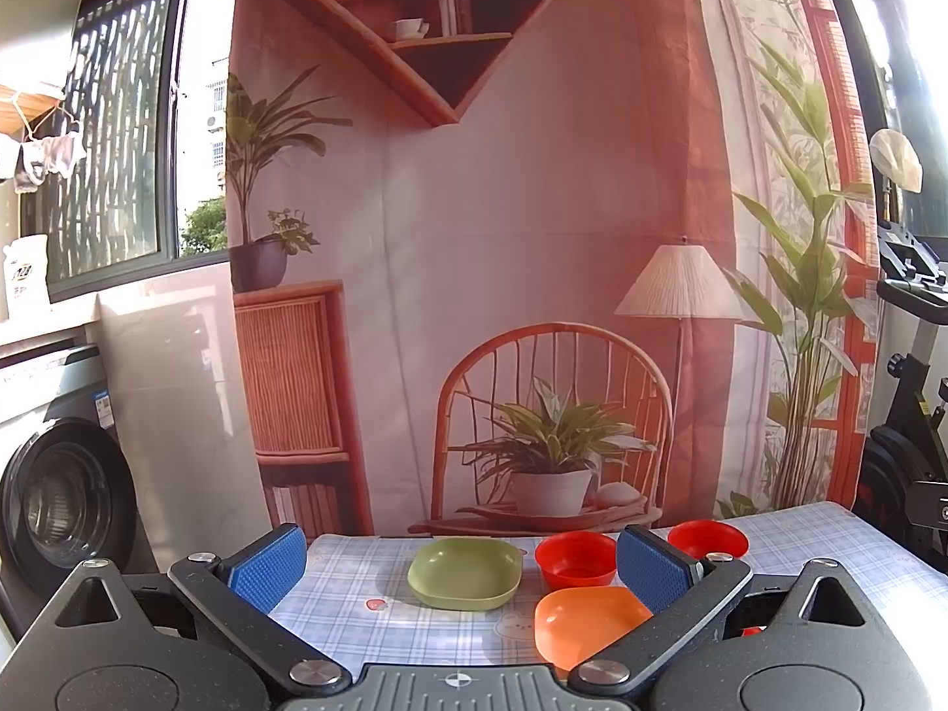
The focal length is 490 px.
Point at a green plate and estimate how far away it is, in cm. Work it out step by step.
Pixel: (459, 573)
Edge pixels: (408, 572), (520, 575)
Size in pixels = √((520 - 408)² + (575 - 572)²) = 112 px
Actual size ≈ 15.3 cm
Depth = focal length · actual size / size in pixels = 490 · 15.3 / 112 = 66.9 cm
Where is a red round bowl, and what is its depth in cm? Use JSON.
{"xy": [575, 558], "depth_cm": 65.0}
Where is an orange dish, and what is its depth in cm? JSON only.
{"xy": [578, 621], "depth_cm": 54.6}
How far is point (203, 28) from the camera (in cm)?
107.5
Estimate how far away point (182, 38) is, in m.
1.068
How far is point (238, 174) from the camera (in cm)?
71.8
